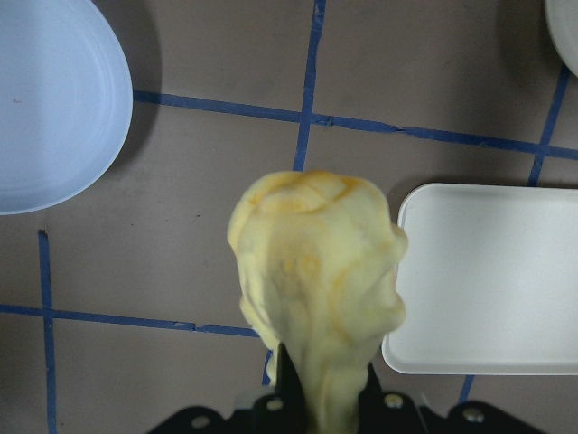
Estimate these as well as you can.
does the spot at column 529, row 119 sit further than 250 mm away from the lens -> Yes
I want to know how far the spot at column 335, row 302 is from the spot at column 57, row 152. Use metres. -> Approx. 0.366 m
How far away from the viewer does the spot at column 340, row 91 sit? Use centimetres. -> Approx. 39.0 cm
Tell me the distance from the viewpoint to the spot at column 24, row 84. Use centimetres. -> Approx. 37.7 cm
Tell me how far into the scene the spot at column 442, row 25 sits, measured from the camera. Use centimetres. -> Approx. 37.6 cm
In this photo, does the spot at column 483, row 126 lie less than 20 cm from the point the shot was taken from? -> No
